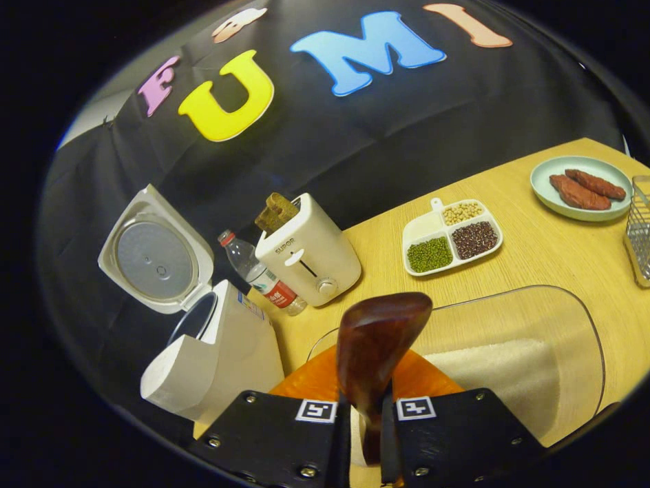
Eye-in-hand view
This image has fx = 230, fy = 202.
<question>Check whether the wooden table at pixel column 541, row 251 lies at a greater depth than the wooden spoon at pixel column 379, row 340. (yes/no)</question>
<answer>Yes</answer>
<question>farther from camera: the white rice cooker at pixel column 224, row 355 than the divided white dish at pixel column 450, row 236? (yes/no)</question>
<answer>No</answer>
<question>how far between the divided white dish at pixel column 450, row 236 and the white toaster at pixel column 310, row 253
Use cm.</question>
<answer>21.1 cm</answer>
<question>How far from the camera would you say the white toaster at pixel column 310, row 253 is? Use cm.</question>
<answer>31.8 cm</answer>
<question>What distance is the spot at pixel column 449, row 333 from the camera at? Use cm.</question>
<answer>18.9 cm</answer>
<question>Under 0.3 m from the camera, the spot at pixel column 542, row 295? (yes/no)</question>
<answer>Yes</answer>
